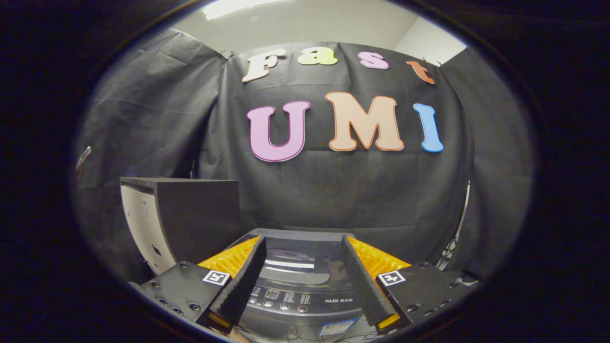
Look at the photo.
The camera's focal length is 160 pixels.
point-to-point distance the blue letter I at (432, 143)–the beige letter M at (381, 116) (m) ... 0.301
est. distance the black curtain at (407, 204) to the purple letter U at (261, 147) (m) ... 0.715
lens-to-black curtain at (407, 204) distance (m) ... 0.588
